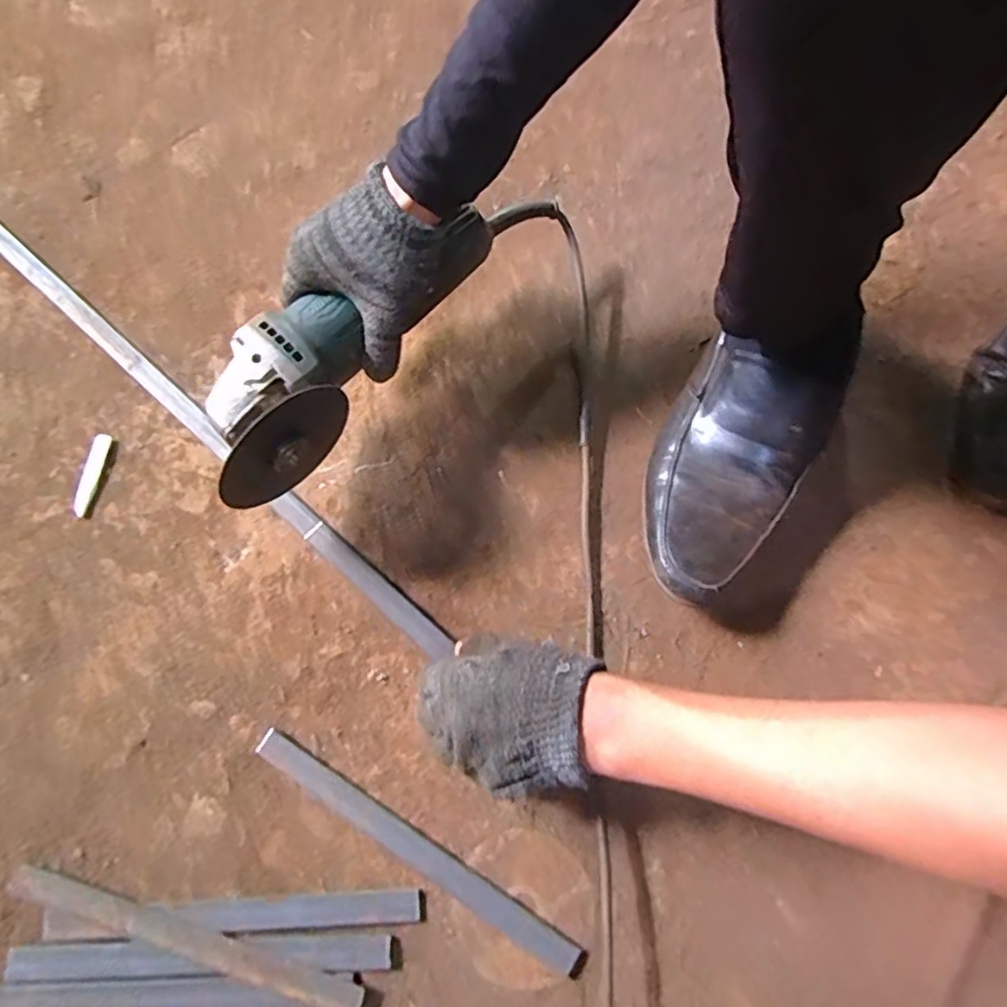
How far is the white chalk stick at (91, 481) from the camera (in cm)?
50.2
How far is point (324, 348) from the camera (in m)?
0.41
